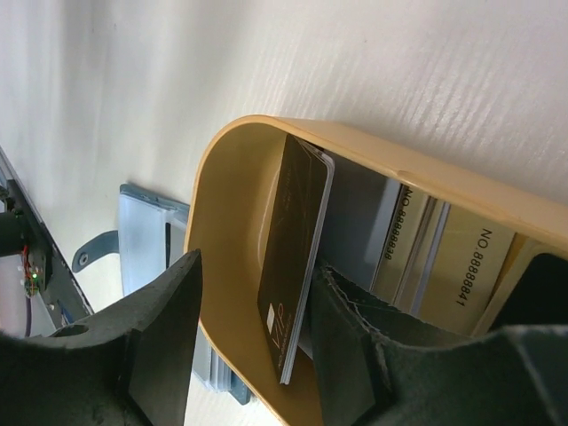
(1) How far from the camera would you say the spot at pixel (71,303) is?
(1) 43.6 cm
(2) 24.3 cm
Solution: 1
(2) What's the camera's distance to the spot at pixel (120,319)?
(1) 15.4 cm
(2) 7.9 cm
Solution: 2
(3) The spot at pixel (350,207) — depth?
(1) 27.5 cm
(2) 14.2 cm
(3) 3.8 cm
(4) 7.4 cm
Solution: 2
(4) whats closer to the camera the spot at pixel (153,358) or the spot at pixel (261,379)
(1) the spot at pixel (261,379)
(2) the spot at pixel (153,358)
Solution: 2
(5) Looking at this photo, what's the depth of the spot at pixel (390,283)?
(1) 13.5 cm
(2) 6.5 cm
Solution: 1
(6) Say the depth of the spot at pixel (515,188).
(1) 7.2 cm
(2) 11.7 cm
(3) 4.4 cm
Solution: 2
(7) How distant is the spot at pixel (153,358) from the spot at pixel (120,319)?
Solution: 1.2 cm.
